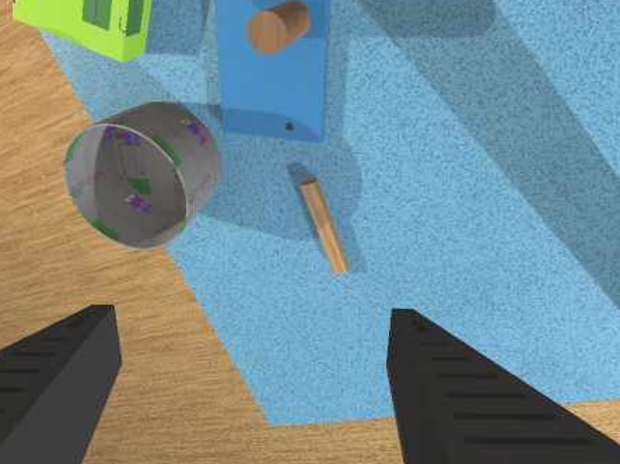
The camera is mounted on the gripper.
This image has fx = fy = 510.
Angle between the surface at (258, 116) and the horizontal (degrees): 0
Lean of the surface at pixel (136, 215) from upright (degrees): 3
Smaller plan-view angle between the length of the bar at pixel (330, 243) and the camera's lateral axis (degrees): 70
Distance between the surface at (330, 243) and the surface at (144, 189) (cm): 17.1
